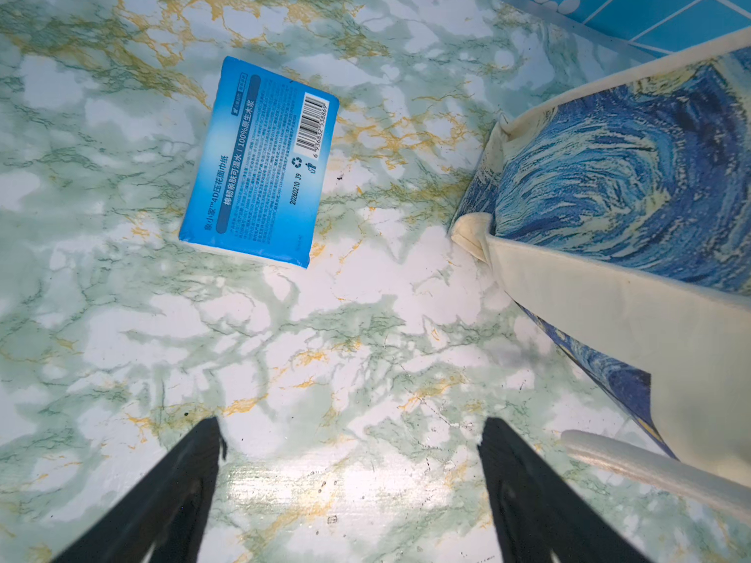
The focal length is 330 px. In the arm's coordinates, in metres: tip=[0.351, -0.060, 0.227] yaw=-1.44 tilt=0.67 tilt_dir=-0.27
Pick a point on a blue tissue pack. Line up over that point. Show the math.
Blue tissue pack: pixel (258, 187)
Going straight down, the gripper lands at: (274, 344)
Gap right in the image ~ -0.022 m
Gap up in the image ~ 0.112 m
Image right, in the arm's axes = (cos(yaw), sin(yaw)) = (cos(-1.44), sin(-1.44)) = (0.130, -0.991)
Image up, in the arm's axes = (-sin(yaw), cos(yaw)) = (0.991, 0.130)
Move = gap right * image right + gap up * image up = -0.022 * (0.130, -0.991) + 0.112 * (0.991, 0.130) = (0.108, 0.036) m
Goal = tip + move = (0.351, -0.060) + (0.108, 0.036) = (0.459, -0.024) m
Length of the move = sqrt(0.108**2 + 0.036**2) = 0.114 m
Lined up before the move (within 0.02 m)? 0.114 >= 0.02, so no
